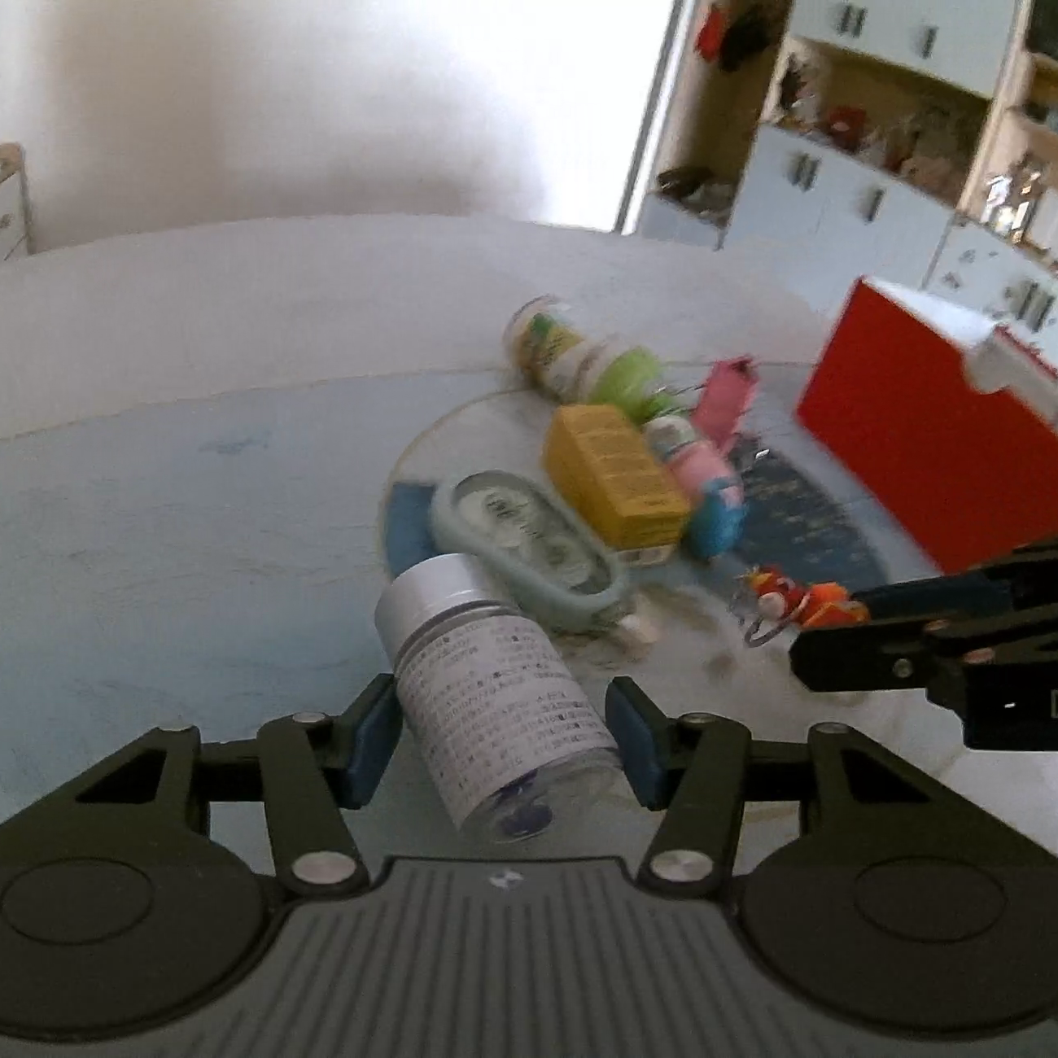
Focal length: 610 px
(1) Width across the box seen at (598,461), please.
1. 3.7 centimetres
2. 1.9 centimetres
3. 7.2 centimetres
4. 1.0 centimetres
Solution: 1.
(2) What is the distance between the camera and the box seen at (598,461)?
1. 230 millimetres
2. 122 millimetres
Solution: 1.
